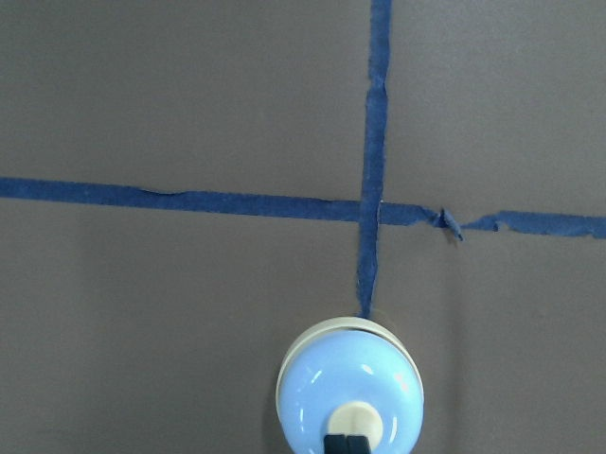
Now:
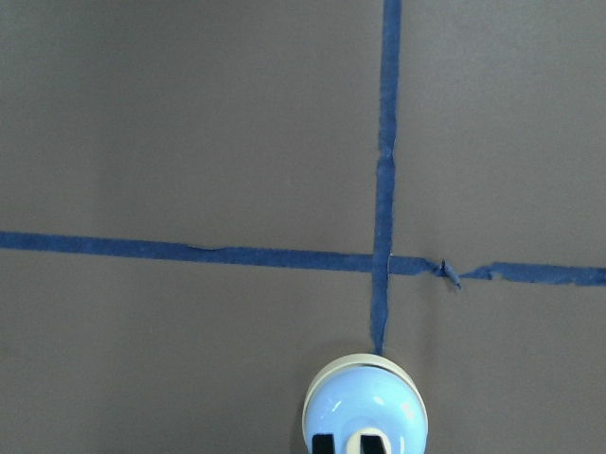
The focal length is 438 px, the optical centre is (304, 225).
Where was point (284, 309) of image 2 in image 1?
[256, 265]
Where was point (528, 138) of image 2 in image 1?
[541, 68]
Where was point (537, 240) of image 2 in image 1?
[549, 186]
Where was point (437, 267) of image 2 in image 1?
[436, 216]
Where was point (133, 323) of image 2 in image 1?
[75, 282]
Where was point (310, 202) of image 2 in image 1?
[287, 140]
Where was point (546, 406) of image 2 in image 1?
[558, 376]
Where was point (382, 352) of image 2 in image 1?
[369, 314]
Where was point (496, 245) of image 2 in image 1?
[503, 191]
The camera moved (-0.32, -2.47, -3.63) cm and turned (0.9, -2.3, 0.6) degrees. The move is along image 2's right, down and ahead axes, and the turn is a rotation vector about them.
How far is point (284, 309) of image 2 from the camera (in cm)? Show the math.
Same point in image 1: (256, 265)
Lens distortion: small
Corrected for the turn = (256, 265) rotated by (-0.9, 2.3, -0.6) degrees = (274, 272)
Parallax in y = 272 - 309 = -37 px
Pixels from centre = 272 - 225 = 47 px
Depth = (focal length * move down - pixels from centre * move ahead) / parallax = (438 * (-2.47) - 47 * (-3.63)) / (-37) = (-1081.86 - (-170.61)) / (-37) = -911.25 / (-37) = 24.6 cm
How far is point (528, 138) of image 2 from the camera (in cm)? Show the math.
Same point in image 1: (541, 68)
Lens distortion: small
Corrected for the turn = (541, 68) rotated by (-0.9, 2.3, -0.6) degrees = (561, 70)
Parallax in y = 70 - 138 = -68 px
Pixels from centre = 70 - 225 = -155 px
Depth = (focal length * move down - pixels from centre * move ahead) / parallax = (438 * (-2.47) - (-155) * (-3.63)) / (-68) = (-1081.86 - 562.65) / (-68) = -1644.51 / (-68) = 24.2 cm
